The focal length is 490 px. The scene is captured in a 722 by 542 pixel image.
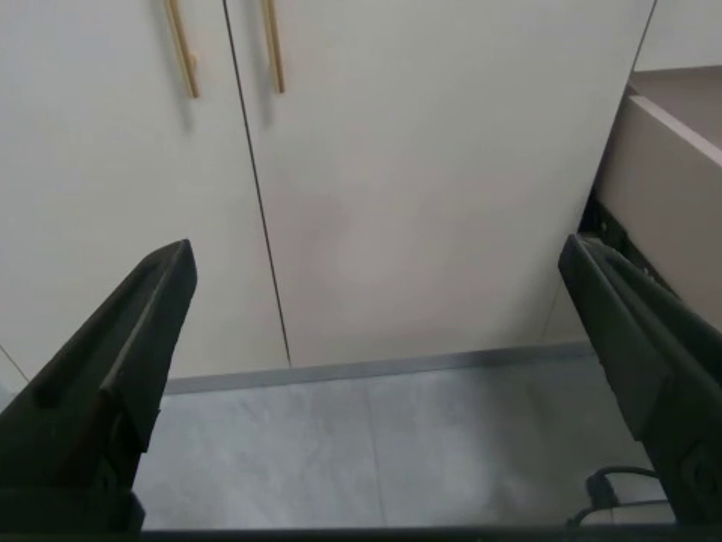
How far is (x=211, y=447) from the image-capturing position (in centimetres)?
76.8

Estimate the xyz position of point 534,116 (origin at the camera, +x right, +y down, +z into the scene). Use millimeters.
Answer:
(185, -165, 535)

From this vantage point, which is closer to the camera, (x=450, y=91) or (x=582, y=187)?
(x=450, y=91)

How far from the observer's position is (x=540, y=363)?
2.932 ft

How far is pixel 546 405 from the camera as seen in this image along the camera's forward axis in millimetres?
830

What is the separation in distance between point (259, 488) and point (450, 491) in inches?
11.11

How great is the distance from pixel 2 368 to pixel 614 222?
0.841 meters

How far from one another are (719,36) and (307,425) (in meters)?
0.722

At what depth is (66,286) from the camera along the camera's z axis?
59.8 centimetres

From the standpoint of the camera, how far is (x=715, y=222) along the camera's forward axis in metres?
0.450

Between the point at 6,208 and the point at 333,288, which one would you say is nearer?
the point at 6,208

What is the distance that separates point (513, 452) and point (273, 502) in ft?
1.228

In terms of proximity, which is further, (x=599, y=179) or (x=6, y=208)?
(x=599, y=179)

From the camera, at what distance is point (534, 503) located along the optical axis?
71.5 centimetres

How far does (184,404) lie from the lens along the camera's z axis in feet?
2.702

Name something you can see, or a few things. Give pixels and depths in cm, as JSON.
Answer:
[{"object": "plain cream cabinet doors", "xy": [436, 179], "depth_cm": 56.9}, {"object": "grey tiled floor", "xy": [361, 437], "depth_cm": 78.4}]

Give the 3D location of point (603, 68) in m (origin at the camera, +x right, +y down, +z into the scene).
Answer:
(0.247, -0.206, 0.511)

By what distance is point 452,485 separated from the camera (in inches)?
28.76
